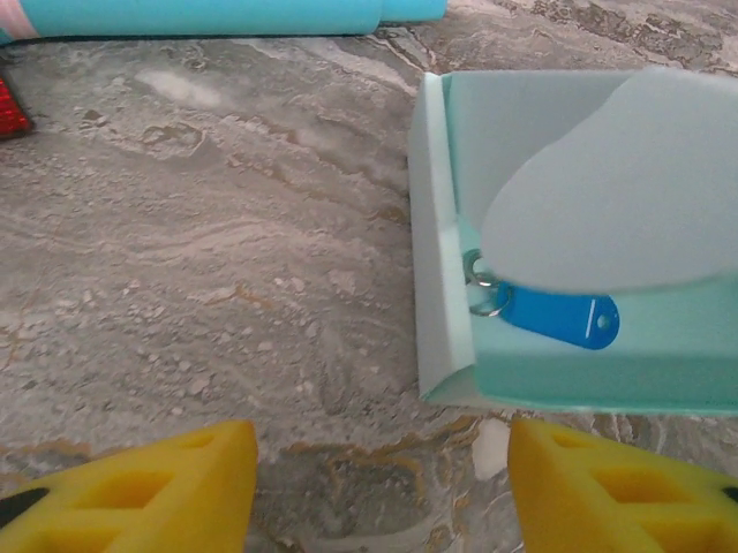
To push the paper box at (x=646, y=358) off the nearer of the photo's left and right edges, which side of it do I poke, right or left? left
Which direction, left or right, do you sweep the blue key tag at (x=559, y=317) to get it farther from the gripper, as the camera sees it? right
